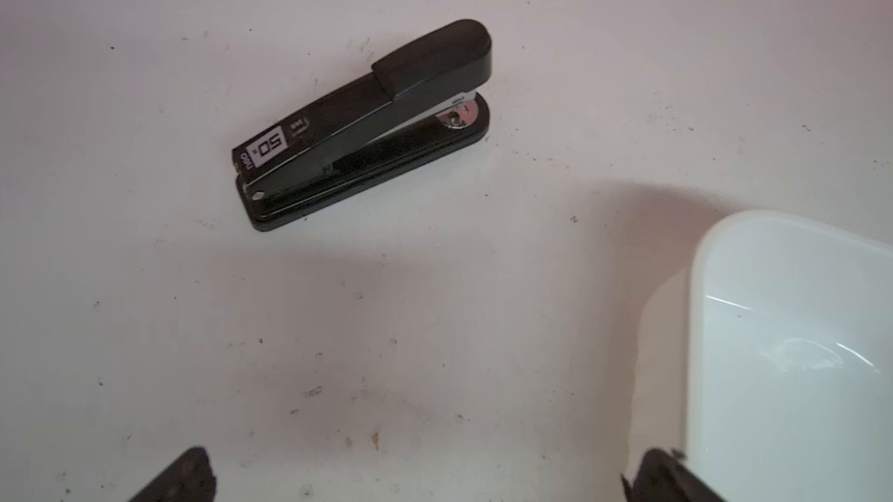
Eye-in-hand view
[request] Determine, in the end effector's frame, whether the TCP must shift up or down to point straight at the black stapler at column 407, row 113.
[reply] up
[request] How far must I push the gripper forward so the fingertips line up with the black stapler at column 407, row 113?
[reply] ~0.168 m
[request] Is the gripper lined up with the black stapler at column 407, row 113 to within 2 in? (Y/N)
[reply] Y
